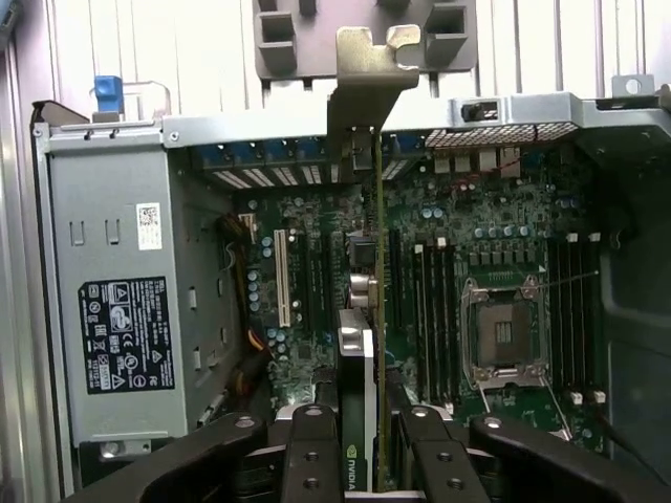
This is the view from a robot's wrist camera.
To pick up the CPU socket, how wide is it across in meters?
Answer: The width across the CPU socket works out to 0.078 m.
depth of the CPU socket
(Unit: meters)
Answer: The camera sees the CPU socket at a depth of 0.375 m.
